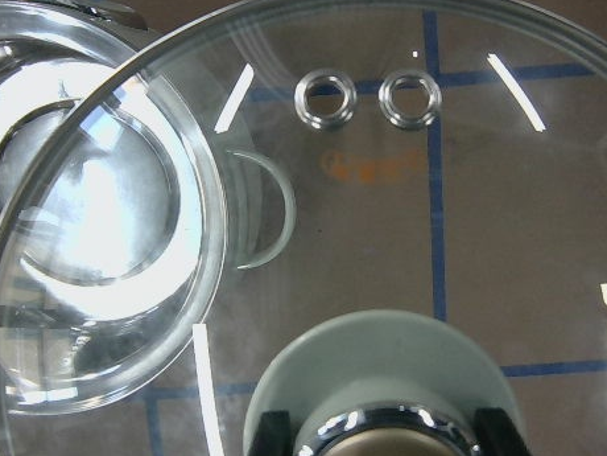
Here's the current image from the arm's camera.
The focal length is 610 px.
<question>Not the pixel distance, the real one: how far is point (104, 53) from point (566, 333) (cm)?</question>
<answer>35.1 centimetres</answer>
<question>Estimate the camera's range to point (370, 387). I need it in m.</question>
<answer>0.149 metres</answer>
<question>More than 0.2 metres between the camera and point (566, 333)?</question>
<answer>yes</answer>
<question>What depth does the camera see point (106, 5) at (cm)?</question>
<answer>35.9 centimetres</answer>
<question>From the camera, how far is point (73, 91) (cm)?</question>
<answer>40.5 centimetres</answer>
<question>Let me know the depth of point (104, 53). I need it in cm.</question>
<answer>33.3 centimetres</answer>
